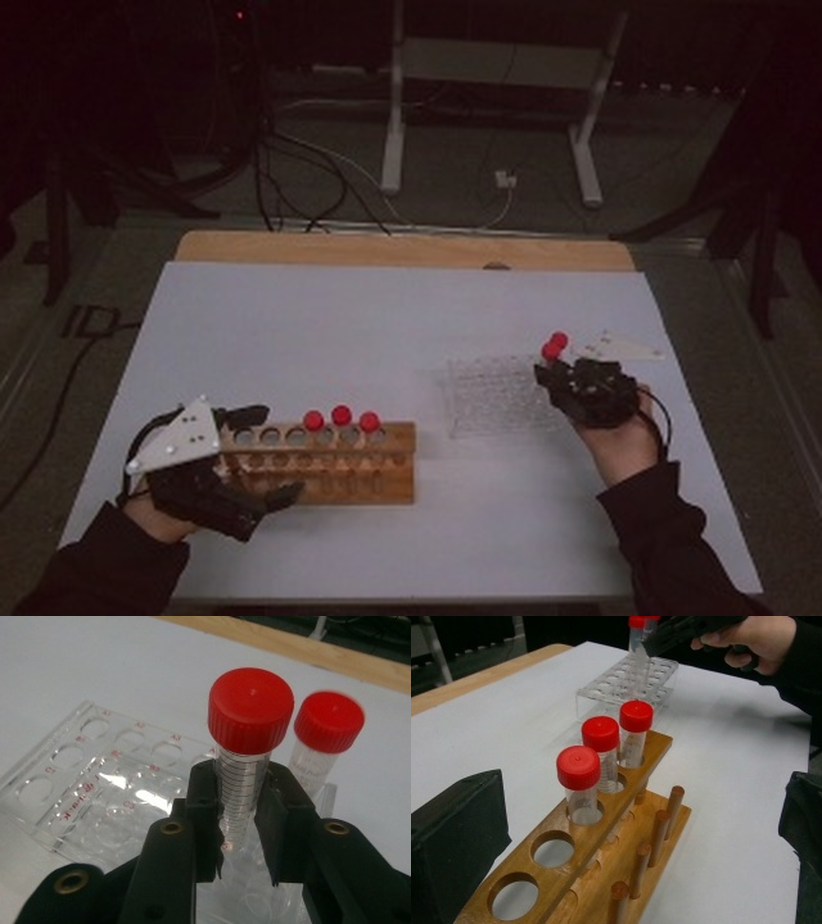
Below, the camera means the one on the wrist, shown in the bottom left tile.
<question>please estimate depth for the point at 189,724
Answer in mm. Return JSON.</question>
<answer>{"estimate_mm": 266}</answer>
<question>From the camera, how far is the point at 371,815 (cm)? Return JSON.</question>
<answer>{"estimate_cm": 20.8}</answer>
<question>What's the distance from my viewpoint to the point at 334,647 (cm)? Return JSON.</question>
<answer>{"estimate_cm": 38.6}</answer>
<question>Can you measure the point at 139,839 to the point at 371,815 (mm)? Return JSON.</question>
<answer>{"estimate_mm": 176}</answer>
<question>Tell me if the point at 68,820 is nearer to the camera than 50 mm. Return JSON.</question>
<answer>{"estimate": false}</answer>
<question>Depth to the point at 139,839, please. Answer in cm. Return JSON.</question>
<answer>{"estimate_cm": 12.5}</answer>
